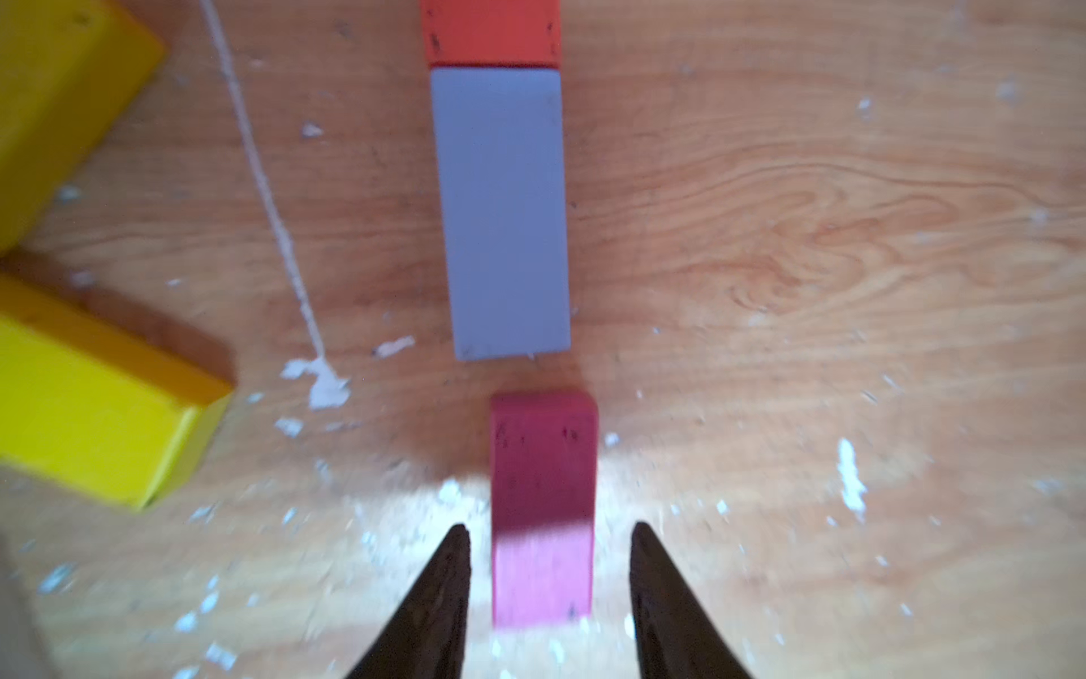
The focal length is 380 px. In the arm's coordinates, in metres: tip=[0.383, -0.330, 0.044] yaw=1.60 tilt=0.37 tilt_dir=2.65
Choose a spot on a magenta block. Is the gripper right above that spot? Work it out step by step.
Magenta block: at (543, 469)
Spot straight below the gripper: (547, 532)
Gap right in the image ≈ -0.001 m
Gap up in the image ≈ 0.016 m
Image right, in the arm's axes = (cos(yaw), sin(yaw)) = (cos(1.60), sin(1.60)) = (-0.029, 1.000)
Image up, in the arm's axes = (-sin(yaw), cos(yaw)) = (-1.000, -0.029)
Move = gap right * image right + gap up * image up = -0.001 * (-0.029, 1.000) + 0.016 * (-1.000, -0.029) = (-0.016, -0.001) m
New position = tip + move = (0.383, -0.330) + (-0.016, -0.001) = (0.367, -0.331) m
Distance to move = sqrt((-0.016)^2 + (-0.001)^2) = 0.016 m
Lined up (within 0.02 m)? 0.016 < 0.02, so yes
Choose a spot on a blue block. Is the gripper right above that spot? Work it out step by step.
Blue block: at (502, 211)
Spot straight below the gripper: (547, 532)
Gap right in the image ≈ -0.010 m
Gap up in the image ≈ 0.076 m
Image right, in the arm's axes = (cos(yaw), sin(yaw)) = (cos(1.60), sin(1.60)) = (-0.029, 1.000)
Image up, in the arm's axes = (-sin(yaw), cos(yaw)) = (-1.000, -0.029)
Move = gap right * image right + gap up * image up = -0.010 * (-0.029, 1.000) + 0.076 * (-1.000, -0.029) = (-0.076, -0.012) m
New position = tip + move = (0.383, -0.330) + (-0.076, -0.012) = (0.307, -0.342) m
Distance to move = sqrt((-0.076)^2 + (-0.012)^2) = 0.077 m
Lined up (within 0.02 m)? 0.077 >= 0.02, so no
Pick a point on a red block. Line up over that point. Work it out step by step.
Red block: at (490, 29)
Spot straight below the gripper: (547, 532)
Gap right in the image ≈ -0.011 m
Gap up in the image ≈ 0.112 m
Image right, in the arm's axes = (cos(yaw), sin(yaw)) = (cos(1.60), sin(1.60)) = (-0.029, 1.000)
Image up, in the arm's axes = (-sin(yaw), cos(yaw)) = (-1.000, -0.029)
Move = gap right * image right + gap up * image up = -0.011 * (-0.029, 1.000) + 0.112 * (-1.000, -0.029) = (-0.112, -0.014) m
New position = tip + move = (0.383, -0.330) + (-0.112, -0.014) = (0.271, -0.344) m
Distance to move = sqrt((-0.112)^2 + (-0.014)^2) = 0.113 m
Lined up before moving (within 0.02 m)? 0.113 >= 0.02, so no
